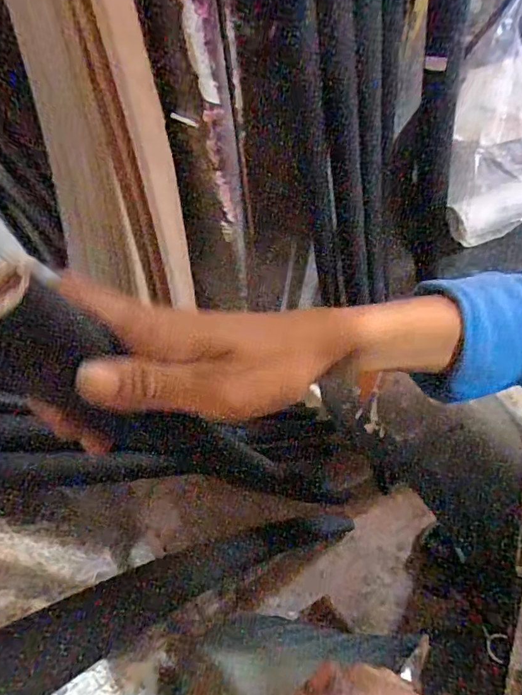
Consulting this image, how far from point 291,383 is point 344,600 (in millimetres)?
623

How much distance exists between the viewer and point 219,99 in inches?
17.65

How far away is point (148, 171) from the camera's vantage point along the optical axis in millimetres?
546

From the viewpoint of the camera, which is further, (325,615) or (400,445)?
(325,615)

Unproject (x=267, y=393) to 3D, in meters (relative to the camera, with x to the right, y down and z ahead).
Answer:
(0.004, 0.022, 0.216)

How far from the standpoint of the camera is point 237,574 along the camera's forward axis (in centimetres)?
48.4

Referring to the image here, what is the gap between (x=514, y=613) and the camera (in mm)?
424

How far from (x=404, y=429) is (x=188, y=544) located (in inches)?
10.08

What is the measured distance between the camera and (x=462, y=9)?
19.41 inches

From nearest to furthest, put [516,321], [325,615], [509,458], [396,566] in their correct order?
[516,321], [509,458], [325,615], [396,566]

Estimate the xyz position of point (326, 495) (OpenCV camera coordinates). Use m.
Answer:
(0.074, 0.166, 0.523)

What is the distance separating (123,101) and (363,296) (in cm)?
36.4

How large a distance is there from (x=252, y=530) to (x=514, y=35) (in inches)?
22.47

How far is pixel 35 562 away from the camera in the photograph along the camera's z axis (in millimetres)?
334

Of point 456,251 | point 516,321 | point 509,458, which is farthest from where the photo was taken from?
point 456,251

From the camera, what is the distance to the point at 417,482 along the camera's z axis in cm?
50.4

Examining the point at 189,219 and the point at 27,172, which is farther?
the point at 27,172

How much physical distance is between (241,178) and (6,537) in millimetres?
406

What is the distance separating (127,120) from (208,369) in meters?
0.391

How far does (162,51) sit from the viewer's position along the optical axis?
1.376ft

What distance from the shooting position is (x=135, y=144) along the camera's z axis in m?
0.519

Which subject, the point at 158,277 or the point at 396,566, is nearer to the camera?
the point at 158,277

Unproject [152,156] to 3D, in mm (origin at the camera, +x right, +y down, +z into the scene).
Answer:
(-116, -204, 530)
